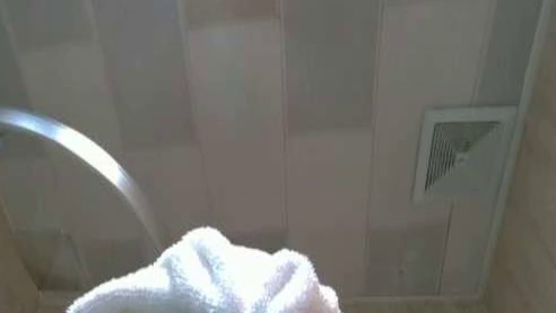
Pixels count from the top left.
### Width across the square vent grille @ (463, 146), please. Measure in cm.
Around 28.4 cm.

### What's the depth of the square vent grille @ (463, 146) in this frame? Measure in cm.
Around 128.6 cm.

